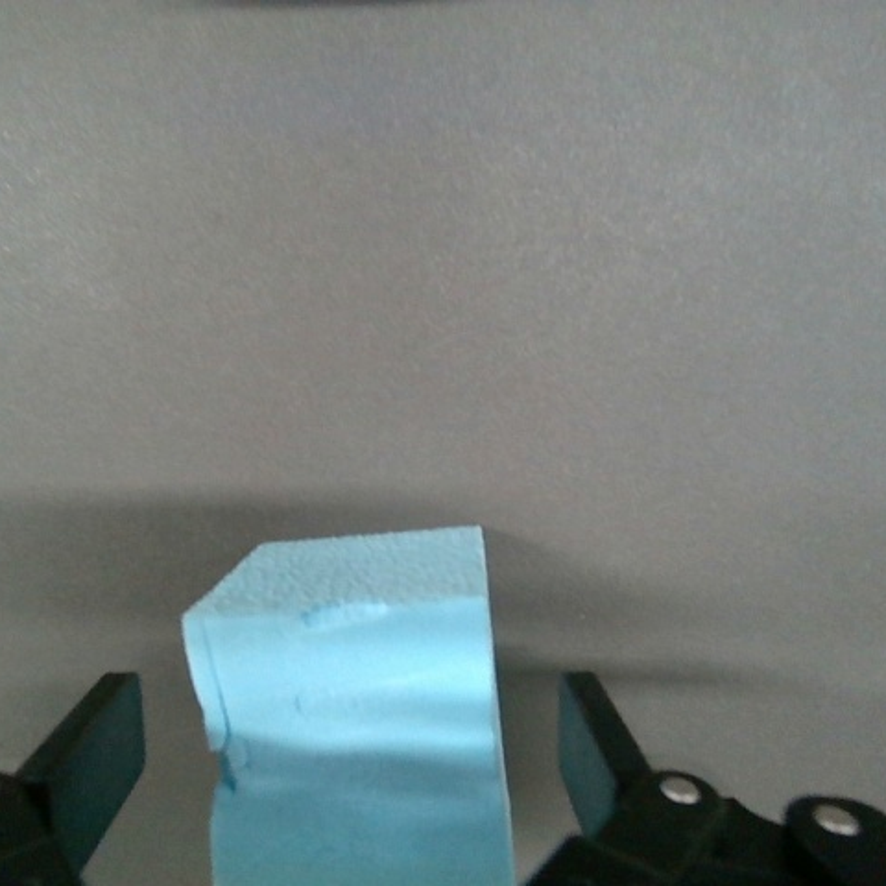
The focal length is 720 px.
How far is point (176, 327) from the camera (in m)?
0.192
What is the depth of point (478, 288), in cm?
18.6
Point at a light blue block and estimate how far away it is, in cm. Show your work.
Pixel: (338, 654)
Edges: (208, 732), (496, 704)
Apparent size = sqrt((496 - 208)^2 + (732 - 704)^2) = 289 px
Physical size ≈ 5.3 cm
Depth = focal length * physical size / apparent size = 720 * 5.3 / 289 = 13.2 cm
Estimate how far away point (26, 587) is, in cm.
20.3
